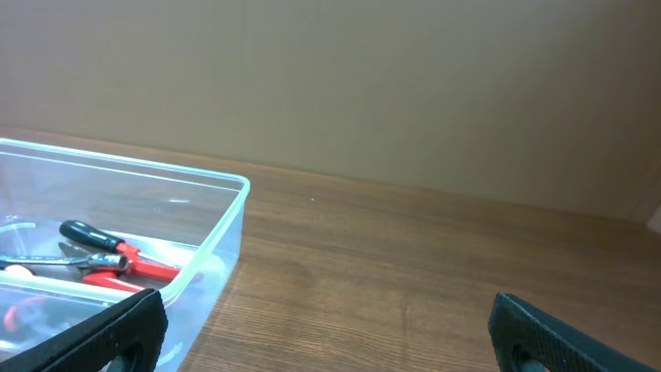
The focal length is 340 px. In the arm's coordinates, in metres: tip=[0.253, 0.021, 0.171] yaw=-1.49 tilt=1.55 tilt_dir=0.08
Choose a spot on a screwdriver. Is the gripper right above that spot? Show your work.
Screwdriver: pixel (76, 230)
Going straight down, the gripper lands: below the picture
Offset right in the picture ~ -0.264 m
Offset up in the picture ~ 0.240 m
Picture right, in the arm's axes = (cos(yaw), sin(yaw)) = (cos(-1.49), sin(-1.49)) = (0.081, -0.997)
Picture up, in the arm's axes = (-sin(yaw), cos(yaw)) = (0.997, 0.081)
Move = offset right * picture right + offset up * picture up = -0.264 * (0.081, -0.997) + 0.240 * (0.997, 0.081) = (0.218, 0.283) m
Goal = tip + move = (0.253, 0.021) + (0.218, 0.283) = (0.471, 0.304) m
Distance to move = sqrt(0.218**2 + 0.283**2) = 0.357 m
Lined up (within 0.02 m)? 0.357 >= 0.02, so no
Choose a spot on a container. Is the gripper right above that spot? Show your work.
Container: pixel (168, 206)
Going straight down, the gripper lands: below the picture
Offset right in the picture ~ -0.168 m
Offset up in the picture ~ 0.261 m
Picture right, in the arm's axes = (cos(yaw), sin(yaw)) = (cos(-1.49), sin(-1.49)) = (0.081, -0.997)
Picture up, in the arm's axes = (-sin(yaw), cos(yaw)) = (0.997, 0.081)
Move = offset right * picture right + offset up * picture up = -0.168 * (0.081, -0.997) + 0.261 * (0.997, 0.081) = (0.247, 0.189) m
Goal = tip + move = (0.253, 0.021) + (0.247, 0.189) = (0.500, 0.210) m
Distance to move = sqrt(0.247**2 + 0.189**2) = 0.311 m
Lined up (within 0.02 m)? 0.311 >= 0.02, so no
